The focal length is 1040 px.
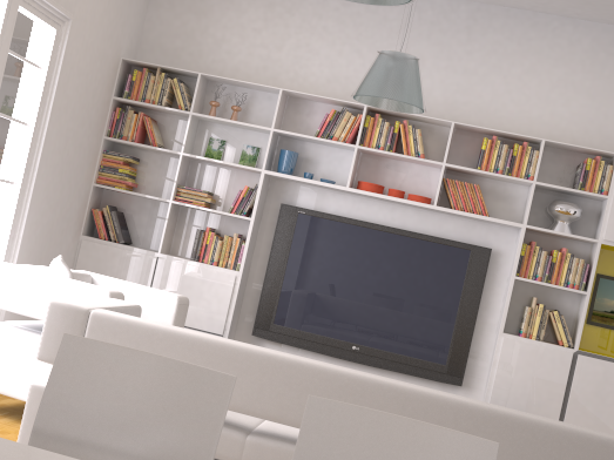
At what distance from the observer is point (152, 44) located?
28.3 ft

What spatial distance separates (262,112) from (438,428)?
19.7ft

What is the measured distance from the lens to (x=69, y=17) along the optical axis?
22.9ft

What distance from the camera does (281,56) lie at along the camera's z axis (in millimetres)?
8474

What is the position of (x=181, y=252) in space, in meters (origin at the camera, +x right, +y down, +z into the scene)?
(-1.02, 0.19, 8.41)

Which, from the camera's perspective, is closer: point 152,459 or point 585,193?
point 152,459

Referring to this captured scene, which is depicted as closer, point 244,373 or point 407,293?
point 244,373

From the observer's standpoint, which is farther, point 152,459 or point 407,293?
point 407,293

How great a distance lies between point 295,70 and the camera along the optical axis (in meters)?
8.46

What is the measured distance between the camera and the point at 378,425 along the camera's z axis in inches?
103

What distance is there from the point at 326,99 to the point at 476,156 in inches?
48.6

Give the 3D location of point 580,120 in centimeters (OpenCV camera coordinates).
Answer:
(209, -85, 815)

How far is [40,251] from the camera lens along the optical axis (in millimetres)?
7473

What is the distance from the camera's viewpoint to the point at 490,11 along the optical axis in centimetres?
828

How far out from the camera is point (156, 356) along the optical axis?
2.70m

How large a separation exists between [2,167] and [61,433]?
436 centimetres

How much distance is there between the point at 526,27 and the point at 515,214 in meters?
1.47

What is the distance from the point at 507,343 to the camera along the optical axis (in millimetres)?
7758

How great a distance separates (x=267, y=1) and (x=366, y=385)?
5118mm

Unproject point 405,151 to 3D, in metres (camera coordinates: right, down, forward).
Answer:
(0.75, -0.60, 7.99)

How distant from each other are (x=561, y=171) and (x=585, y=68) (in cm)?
83

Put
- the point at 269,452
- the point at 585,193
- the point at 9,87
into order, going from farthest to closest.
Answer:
the point at 585,193 > the point at 9,87 > the point at 269,452

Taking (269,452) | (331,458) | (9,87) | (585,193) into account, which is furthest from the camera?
(585,193)
